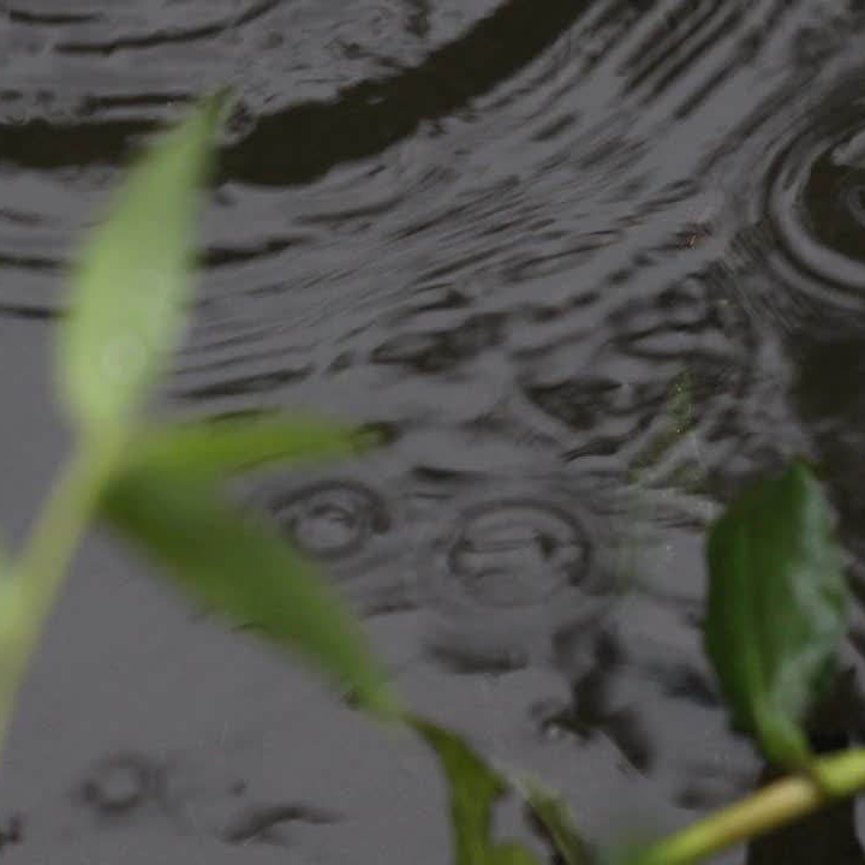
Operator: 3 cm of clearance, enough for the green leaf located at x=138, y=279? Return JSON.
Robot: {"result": true}
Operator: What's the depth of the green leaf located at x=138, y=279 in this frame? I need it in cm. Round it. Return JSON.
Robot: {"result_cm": 32}
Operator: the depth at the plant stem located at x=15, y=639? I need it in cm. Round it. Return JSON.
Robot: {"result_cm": 33}
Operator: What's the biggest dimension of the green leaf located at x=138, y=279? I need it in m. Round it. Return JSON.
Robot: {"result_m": 0.04}
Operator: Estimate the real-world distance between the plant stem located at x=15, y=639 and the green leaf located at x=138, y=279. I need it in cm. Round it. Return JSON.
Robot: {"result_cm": 4}
